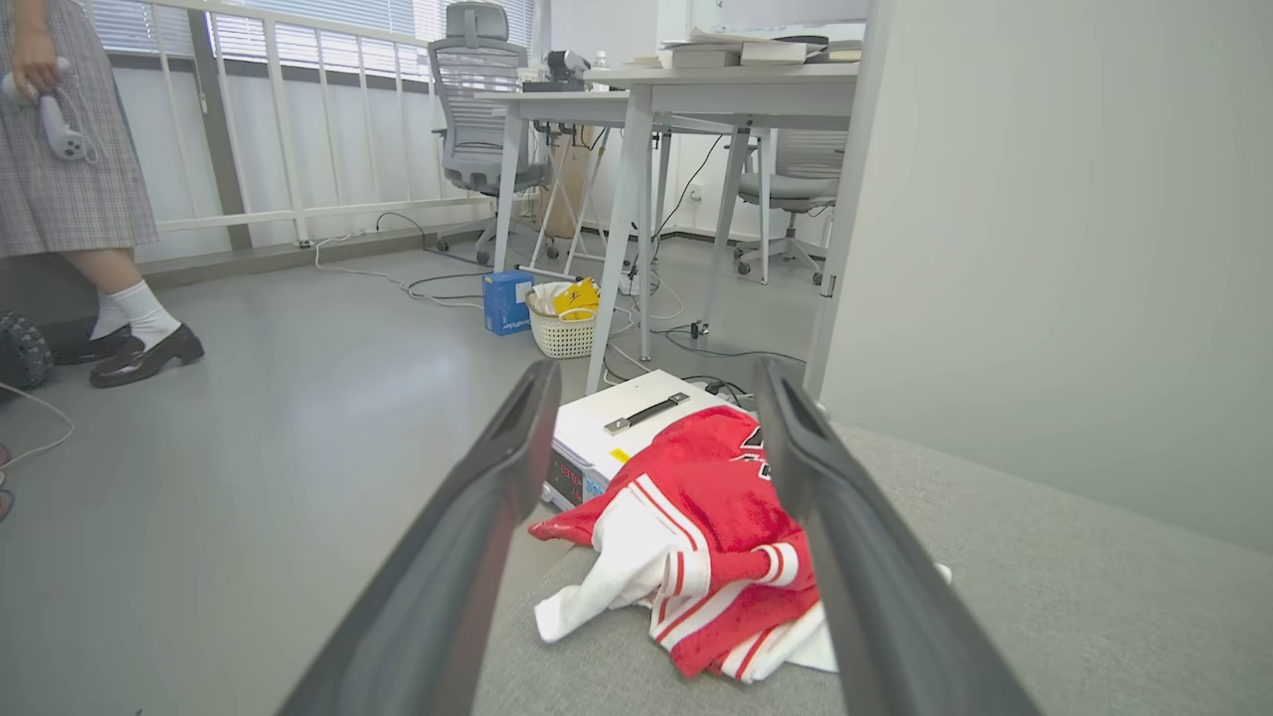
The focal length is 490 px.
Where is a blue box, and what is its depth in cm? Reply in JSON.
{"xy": [505, 286], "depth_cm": 162.2}
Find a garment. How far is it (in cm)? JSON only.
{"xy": [704, 570], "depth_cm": 26.2}
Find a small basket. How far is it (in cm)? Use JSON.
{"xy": [563, 336], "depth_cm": 148.8}
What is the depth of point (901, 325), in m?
0.677
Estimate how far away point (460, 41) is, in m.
2.166
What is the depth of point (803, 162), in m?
2.564
